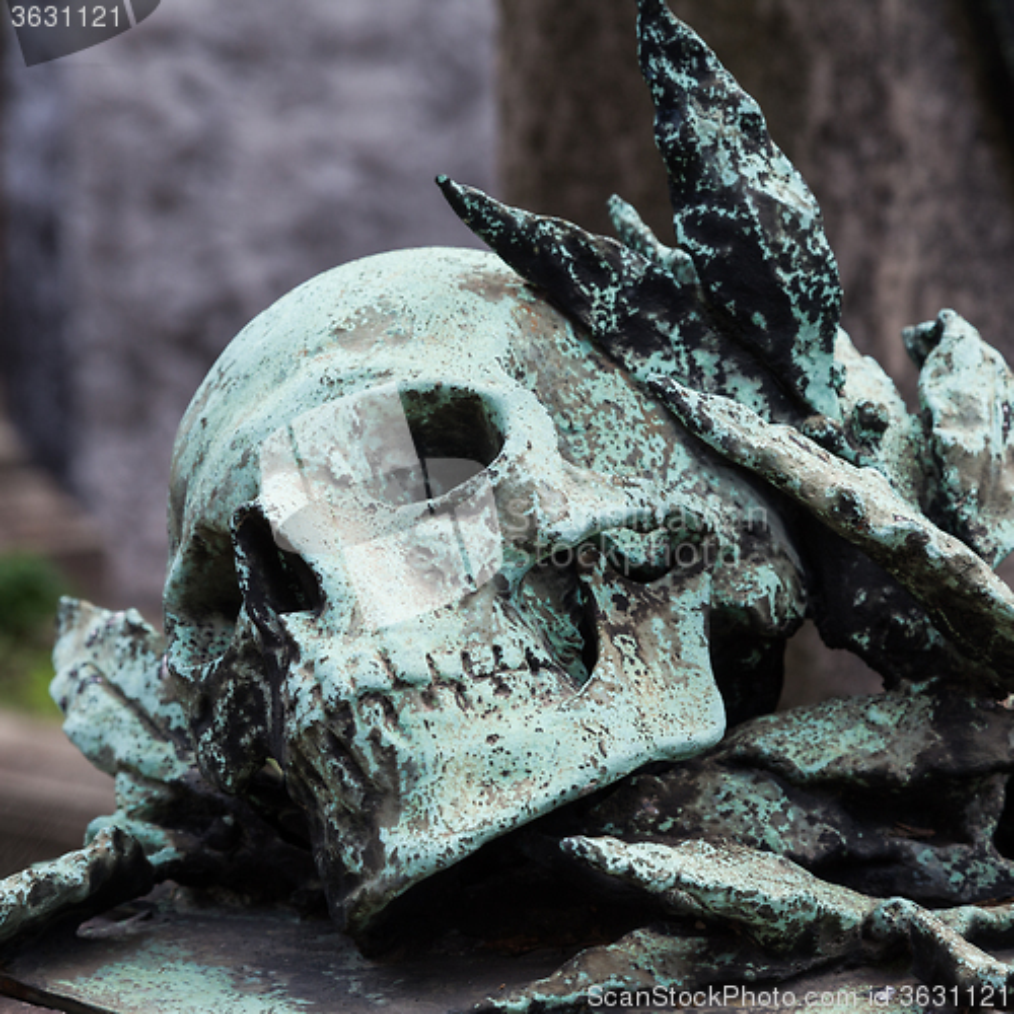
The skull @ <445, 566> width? Around 6.7 inches
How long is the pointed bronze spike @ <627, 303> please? Around 5.5 inches
